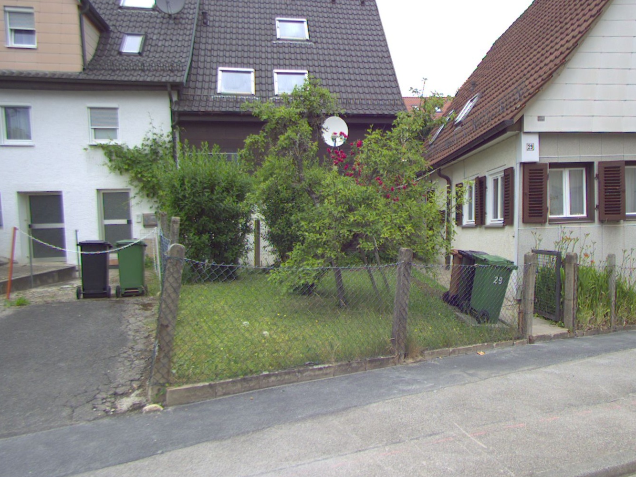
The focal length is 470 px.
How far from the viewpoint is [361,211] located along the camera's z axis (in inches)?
245

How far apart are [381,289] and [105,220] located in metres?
9.94

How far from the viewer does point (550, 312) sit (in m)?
7.09

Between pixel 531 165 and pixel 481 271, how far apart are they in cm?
300

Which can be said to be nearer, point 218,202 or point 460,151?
point 218,202

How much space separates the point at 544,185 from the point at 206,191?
20.8ft

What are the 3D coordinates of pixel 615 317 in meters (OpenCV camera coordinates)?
(5.02, 1.29, 7.47)

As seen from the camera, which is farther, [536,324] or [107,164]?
[107,164]

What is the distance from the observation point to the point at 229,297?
7328mm

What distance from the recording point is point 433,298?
25.3 ft

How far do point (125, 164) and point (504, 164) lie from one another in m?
11.0

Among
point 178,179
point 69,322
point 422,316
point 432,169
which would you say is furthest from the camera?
point 432,169

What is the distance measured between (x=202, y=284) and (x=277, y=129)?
3.41 metres

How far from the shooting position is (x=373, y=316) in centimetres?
617

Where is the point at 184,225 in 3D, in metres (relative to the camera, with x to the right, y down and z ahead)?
(-2.42, -0.22, 8.88)

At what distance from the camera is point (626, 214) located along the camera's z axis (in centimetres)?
841

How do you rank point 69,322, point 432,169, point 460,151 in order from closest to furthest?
point 69,322, point 460,151, point 432,169

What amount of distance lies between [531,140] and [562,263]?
2.43m

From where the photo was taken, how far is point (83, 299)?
7069 millimetres

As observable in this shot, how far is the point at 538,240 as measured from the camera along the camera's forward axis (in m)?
8.35

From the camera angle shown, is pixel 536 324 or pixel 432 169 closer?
pixel 536 324

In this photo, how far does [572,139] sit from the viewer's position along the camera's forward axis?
833 centimetres

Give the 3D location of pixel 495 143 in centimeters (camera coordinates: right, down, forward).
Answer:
(359, -184, 929)
